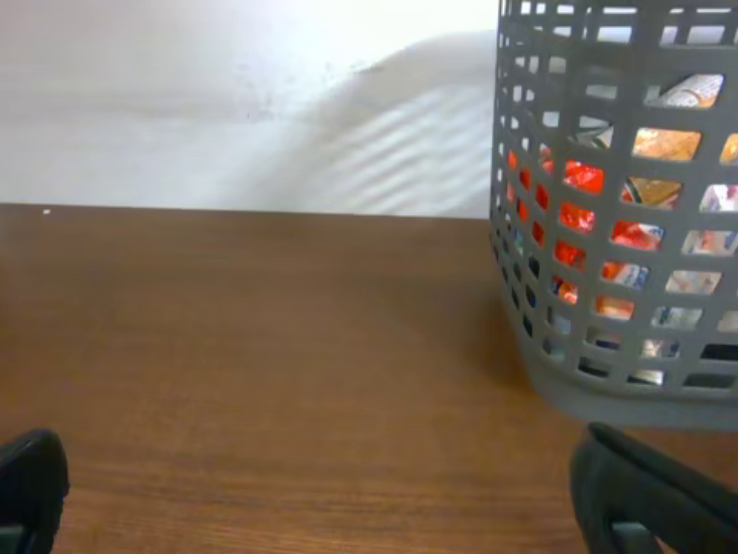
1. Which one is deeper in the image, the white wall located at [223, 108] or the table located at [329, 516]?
white wall
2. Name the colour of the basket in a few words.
Dark grey
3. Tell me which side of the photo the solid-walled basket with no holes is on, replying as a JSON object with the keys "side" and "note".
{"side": "right", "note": "The basket isn't solid-walled; its sides are full of holes."}
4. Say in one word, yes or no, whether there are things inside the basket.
Yes
